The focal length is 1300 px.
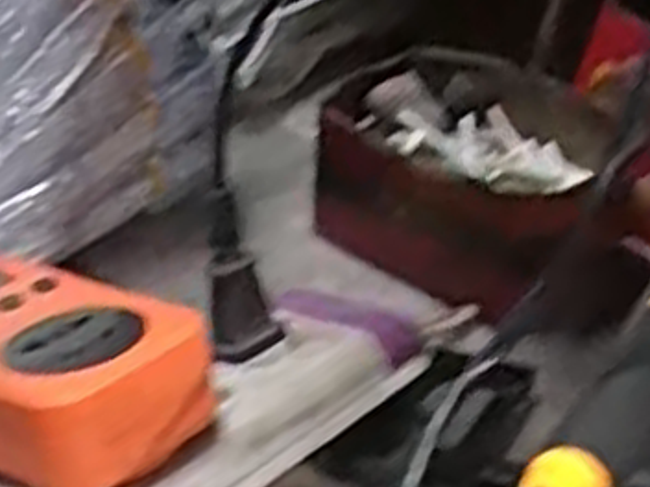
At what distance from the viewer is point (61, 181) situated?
0.466 metres

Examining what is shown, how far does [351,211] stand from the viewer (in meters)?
0.518

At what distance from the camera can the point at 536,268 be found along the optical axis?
0.488 metres

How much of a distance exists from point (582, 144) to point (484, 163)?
0.129 feet

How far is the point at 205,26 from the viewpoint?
50.6 centimetres

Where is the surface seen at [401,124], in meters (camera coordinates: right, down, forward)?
(0.030, -0.047, 0.525)

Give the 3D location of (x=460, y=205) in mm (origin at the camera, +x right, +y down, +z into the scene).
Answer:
(50, -14, 490)

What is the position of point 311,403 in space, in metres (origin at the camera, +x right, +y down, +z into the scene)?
(-0.004, 0.048, 0.392)

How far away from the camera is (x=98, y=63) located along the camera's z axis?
1.501 ft

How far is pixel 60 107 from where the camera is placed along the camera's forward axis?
0.452 metres

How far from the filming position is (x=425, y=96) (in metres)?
0.552

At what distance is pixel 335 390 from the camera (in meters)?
0.399

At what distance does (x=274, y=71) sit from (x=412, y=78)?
0.266 ft

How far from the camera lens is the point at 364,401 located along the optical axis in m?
0.407
